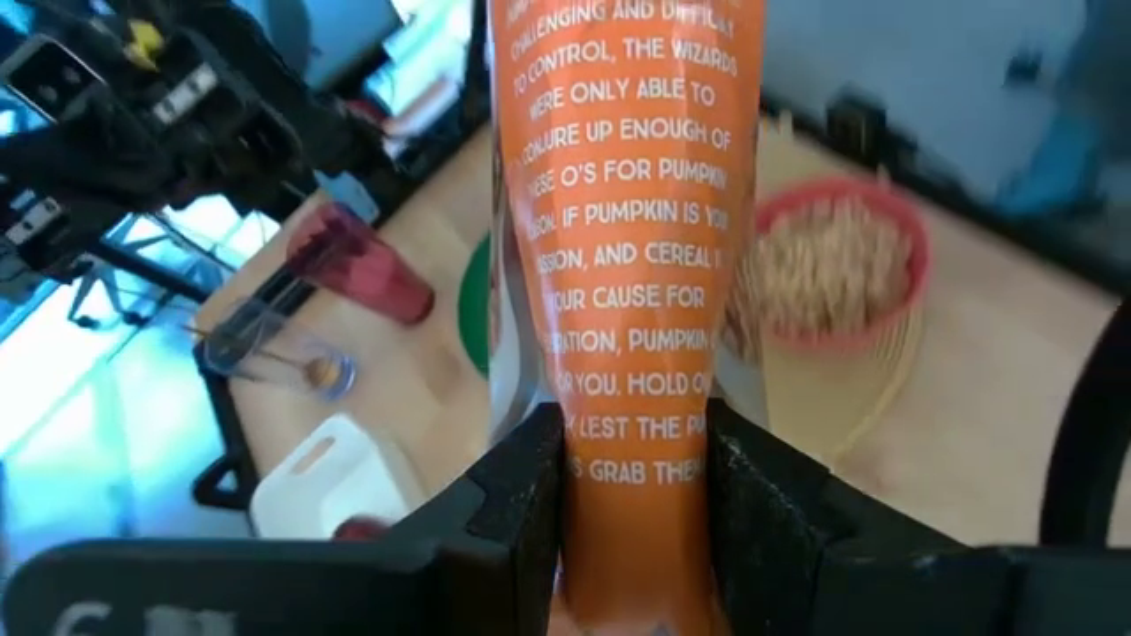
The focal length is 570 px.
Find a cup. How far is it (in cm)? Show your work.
Position in the image: (260, 347)
Edge pixels: (218, 326), (347, 390)
Apparent span = √((347 - 218)² + (390 - 326)²) = 144 px
Physical span ≈ 15.7 cm
Distance from the camera = focal length × physical span / apparent span = 570 × 15.7 / 144 = 62.1 cm
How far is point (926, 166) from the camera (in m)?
0.52
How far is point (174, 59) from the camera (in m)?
0.35
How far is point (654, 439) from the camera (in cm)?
8.7
